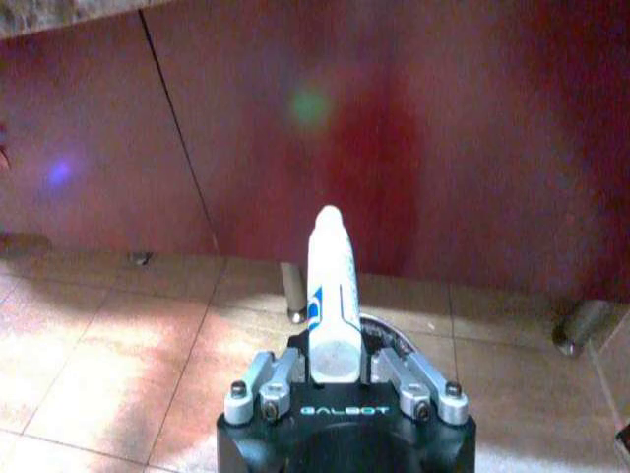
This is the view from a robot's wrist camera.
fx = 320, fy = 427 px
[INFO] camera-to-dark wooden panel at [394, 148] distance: 45.2 cm
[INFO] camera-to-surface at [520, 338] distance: 70.4 cm
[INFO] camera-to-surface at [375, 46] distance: 38.6 cm
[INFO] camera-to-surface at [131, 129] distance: 52.3 cm
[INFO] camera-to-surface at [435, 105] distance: 41.0 cm
